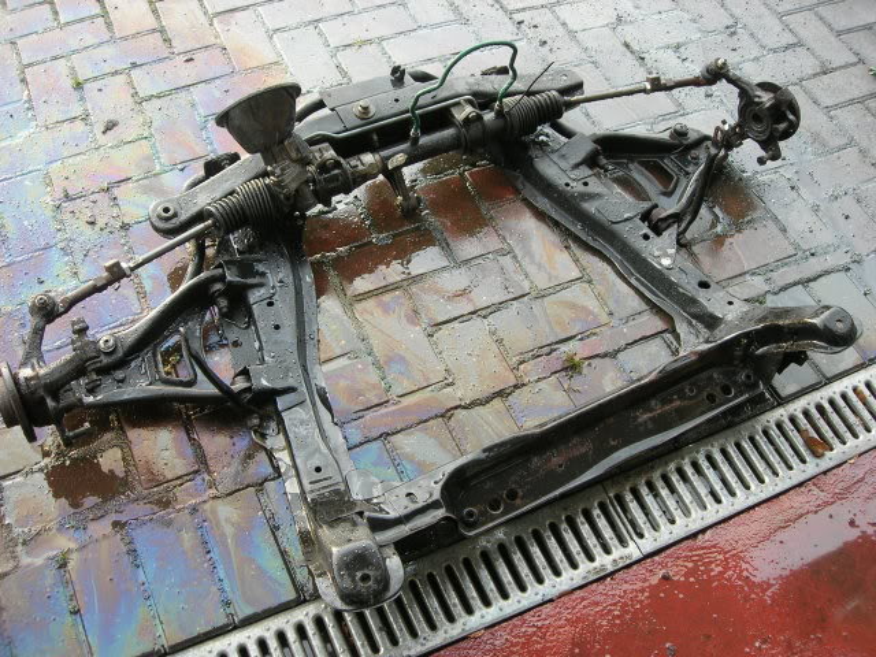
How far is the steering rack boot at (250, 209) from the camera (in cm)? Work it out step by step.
Opposite edges: (213, 225), (278, 192)
Actual size ≈ 11.8 cm
Size in the image = √((278 − 213)² + (225 − 192)²) = 73 px
Focal length ≈ 960 px
Distance = focal length × actual size ÷ size in the image = 960 × 11.8 ÷ 73 = 155.2 cm
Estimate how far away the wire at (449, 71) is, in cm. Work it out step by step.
Opposite edges: (409, 109), (515, 64)
Actual size ≈ 19.5 cm
Size in the image = √((515 − 409)² + (109 − 64)²) = 115 px
Distance = focal length × actual size ÷ size in the image = 960 × 19.5 ÷ 115 = 162.8 cm
